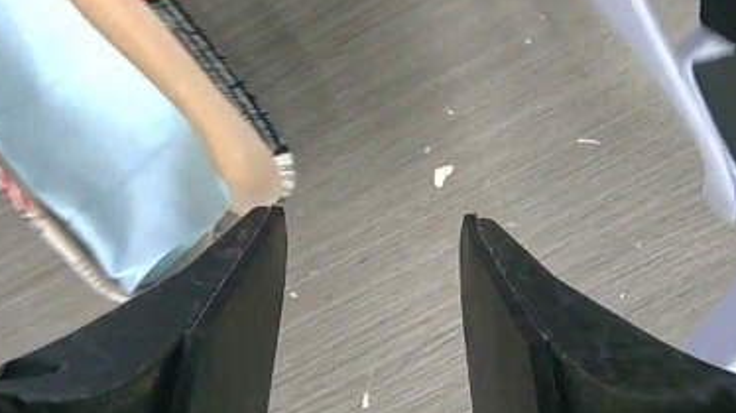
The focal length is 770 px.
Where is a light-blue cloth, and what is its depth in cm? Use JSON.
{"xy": [89, 136], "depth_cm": 30.3}
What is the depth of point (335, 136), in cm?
32.9
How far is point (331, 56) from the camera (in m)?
0.325
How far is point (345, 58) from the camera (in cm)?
32.5
